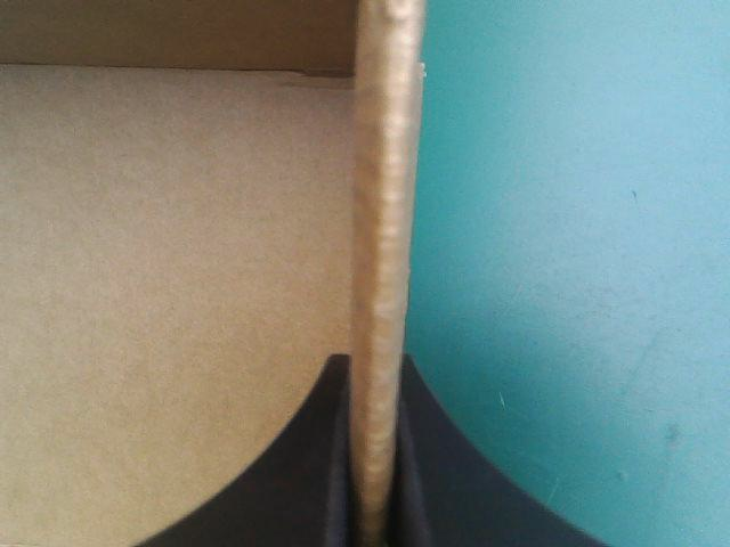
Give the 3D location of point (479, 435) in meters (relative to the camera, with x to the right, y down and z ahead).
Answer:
(0.073, 0.120, 0.359)

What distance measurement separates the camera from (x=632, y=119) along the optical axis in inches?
14.63

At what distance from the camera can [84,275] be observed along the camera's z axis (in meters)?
0.195

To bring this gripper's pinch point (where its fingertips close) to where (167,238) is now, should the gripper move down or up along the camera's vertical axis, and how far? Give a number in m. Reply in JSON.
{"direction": "up", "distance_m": 0.035}

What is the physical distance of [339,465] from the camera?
79mm

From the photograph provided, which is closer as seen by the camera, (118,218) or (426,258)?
(118,218)

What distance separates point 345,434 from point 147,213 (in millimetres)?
131

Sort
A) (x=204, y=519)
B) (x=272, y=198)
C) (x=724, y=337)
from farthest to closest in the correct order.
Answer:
(x=724, y=337) → (x=272, y=198) → (x=204, y=519)

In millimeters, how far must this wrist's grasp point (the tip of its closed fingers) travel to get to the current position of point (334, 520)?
57

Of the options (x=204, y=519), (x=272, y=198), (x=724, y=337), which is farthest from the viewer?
(x=724, y=337)

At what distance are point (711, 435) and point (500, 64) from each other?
0.275 meters

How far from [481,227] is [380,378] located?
320 mm

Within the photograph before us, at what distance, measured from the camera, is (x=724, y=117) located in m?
0.350

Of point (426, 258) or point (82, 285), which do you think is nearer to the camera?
point (82, 285)

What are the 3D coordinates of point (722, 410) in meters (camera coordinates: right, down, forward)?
(0.198, 0.091, 0.314)

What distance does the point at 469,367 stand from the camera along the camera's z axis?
1.220 ft

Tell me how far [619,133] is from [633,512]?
0.230 meters

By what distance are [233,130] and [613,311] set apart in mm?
267

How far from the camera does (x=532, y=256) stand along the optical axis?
0.374 meters

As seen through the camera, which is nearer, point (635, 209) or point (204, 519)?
point (204, 519)

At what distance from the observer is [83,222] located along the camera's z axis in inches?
7.62

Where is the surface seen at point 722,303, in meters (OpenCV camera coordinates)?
(0.206, 0.033, 0.327)

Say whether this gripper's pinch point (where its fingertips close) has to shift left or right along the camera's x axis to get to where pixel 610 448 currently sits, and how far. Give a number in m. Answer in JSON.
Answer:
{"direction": "right", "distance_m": 0.142}

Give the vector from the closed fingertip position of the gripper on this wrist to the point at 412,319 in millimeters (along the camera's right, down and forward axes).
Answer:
(33, 19, 272)

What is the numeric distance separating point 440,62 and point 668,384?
0.894 ft

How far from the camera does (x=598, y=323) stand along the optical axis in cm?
34.9

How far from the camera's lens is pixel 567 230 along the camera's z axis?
0.370 metres
